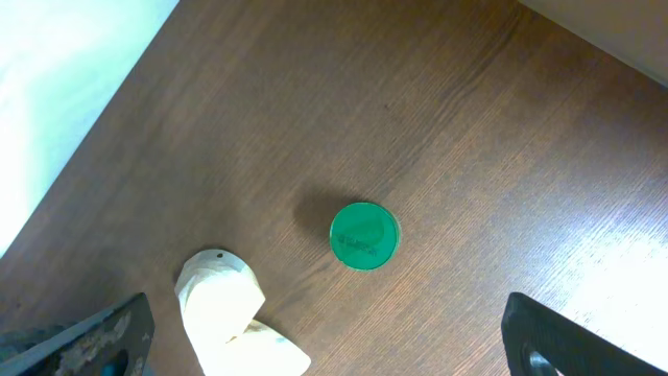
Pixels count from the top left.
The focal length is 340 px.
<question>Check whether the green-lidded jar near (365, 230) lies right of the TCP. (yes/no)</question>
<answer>yes</answer>
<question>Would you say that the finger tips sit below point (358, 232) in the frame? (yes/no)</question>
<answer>yes</answer>
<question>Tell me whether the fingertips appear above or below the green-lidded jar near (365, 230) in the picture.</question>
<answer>below</answer>
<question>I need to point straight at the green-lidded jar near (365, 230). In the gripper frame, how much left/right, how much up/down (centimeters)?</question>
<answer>3.2 cm right, 10.3 cm down</answer>
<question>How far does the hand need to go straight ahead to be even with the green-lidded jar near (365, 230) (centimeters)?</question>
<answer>approximately 20.9 cm</answer>
